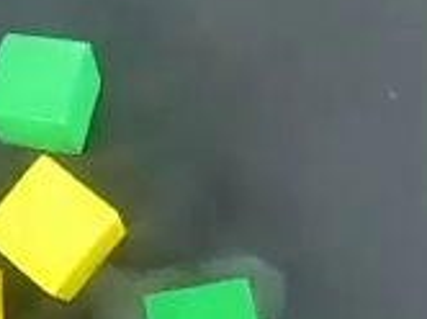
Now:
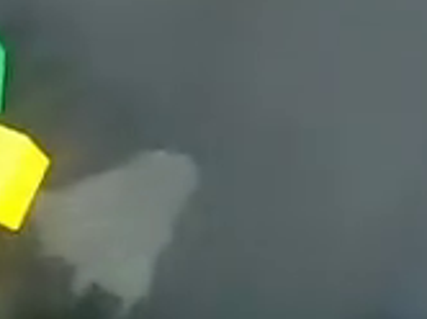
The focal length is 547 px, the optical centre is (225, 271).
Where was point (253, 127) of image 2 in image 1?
[356, 257]
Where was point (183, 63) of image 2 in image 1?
[299, 160]
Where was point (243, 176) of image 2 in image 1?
[333, 309]
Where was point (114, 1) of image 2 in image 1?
[236, 61]
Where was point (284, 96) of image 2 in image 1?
[396, 230]
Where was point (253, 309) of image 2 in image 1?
out of view
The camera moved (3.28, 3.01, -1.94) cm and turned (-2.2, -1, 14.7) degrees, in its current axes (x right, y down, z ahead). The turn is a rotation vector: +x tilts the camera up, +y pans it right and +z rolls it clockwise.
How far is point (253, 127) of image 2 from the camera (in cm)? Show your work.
In image 1: (356, 257)
Lens distortion: too large to triangulate
Depth ≈ 19.5 cm
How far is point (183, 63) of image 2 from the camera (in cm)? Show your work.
In image 1: (299, 160)
Lens distortion: too large to triangulate
Depth ≈ 19.9 cm
